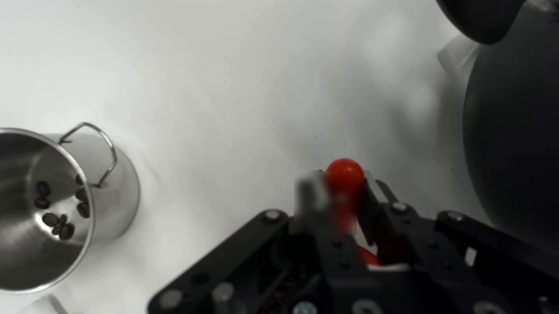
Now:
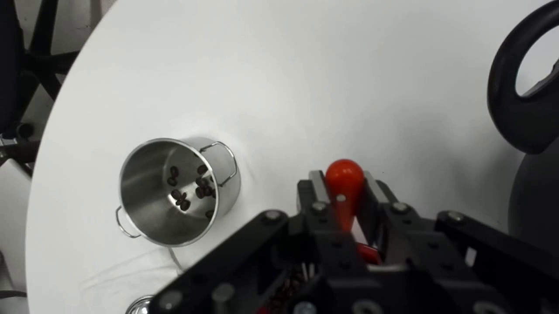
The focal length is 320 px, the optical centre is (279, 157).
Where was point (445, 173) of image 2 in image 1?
[388, 128]
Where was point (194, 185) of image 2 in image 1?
[74, 200]
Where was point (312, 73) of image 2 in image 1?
[212, 31]
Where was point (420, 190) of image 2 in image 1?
[364, 154]
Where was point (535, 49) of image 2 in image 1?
out of view
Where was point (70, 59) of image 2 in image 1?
out of view
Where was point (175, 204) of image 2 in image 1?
[52, 233]
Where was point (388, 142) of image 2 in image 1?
[318, 102]
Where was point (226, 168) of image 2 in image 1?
[111, 167]
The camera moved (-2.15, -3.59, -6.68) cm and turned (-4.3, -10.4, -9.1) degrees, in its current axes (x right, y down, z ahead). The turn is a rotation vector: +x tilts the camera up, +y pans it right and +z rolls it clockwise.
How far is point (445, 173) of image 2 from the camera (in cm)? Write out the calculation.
In image 1: (388, 128)
Lens distortion: small
Corrected for the turn = (388, 128) rotated by (4.3, 10.4, 9.1) degrees = (465, 124)
Parallax in y = 124 - 173 = -49 px
Pixels from centre = 124 - 157 = -33 px
Depth = (focal length * move down - pixels from centre * move ahead) / parallax = (320 * (-3.59) - (-33) * (-6.68)) / (-49) = (-1148.8 - 220.44) / (-49) = -1369.24 / (-49) = 27.9 cm
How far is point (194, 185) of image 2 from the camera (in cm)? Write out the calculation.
In image 1: (74, 200)
Lens distortion: small
Corrected for the turn = (74, 200) rotated by (4.3, 10.4, 9.1) degrees = (147, 148)
Parallax in x = 147 - 194 = -47 px
Pixels from centre = 147 - 279 = -132 px
Depth = (focal length * move right - pixels from centre * move ahead) / parallax = (320 * (-2.15) - (-132) * (-6.68)) / (-47) = (-688 - 881.76) / (-47) = -1569.76 / (-47) = 33.4 cm
